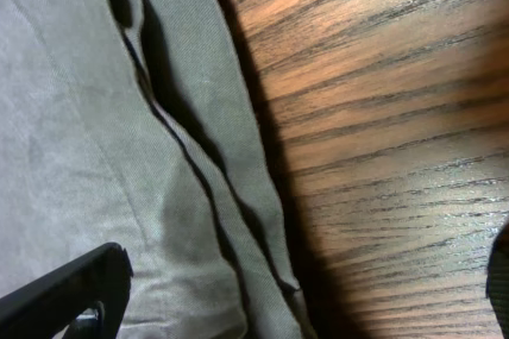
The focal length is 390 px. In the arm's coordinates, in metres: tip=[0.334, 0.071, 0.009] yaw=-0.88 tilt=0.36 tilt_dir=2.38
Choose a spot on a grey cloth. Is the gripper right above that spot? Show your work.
Grey cloth: pixel (96, 148)
Going straight down, the gripper lands at: (333, 213)
Gap right in the image ≈ -0.083 m
Gap up in the image ≈ 0.008 m
Image right, in the arm's axes = (cos(yaw), sin(yaw)) = (cos(-0.88), sin(-0.88)) = (0.637, -0.771)
Image up, in the arm's axes = (-sin(yaw), cos(yaw)) = (0.771, 0.637)
Move = gap right × image right + gap up × image up = -0.083 × (0.637, -0.771) + 0.008 × (0.771, 0.637) = (-0.047, 0.069) m
Target = tip + move = (0.334, 0.071) + (-0.047, 0.069) = (0.287, 0.140) m
Distance to move = √((-0.047)² + 0.069²) = 0.083 m
Lined up (within 0.02 m)? 0.083 ≥ 0.02, so no
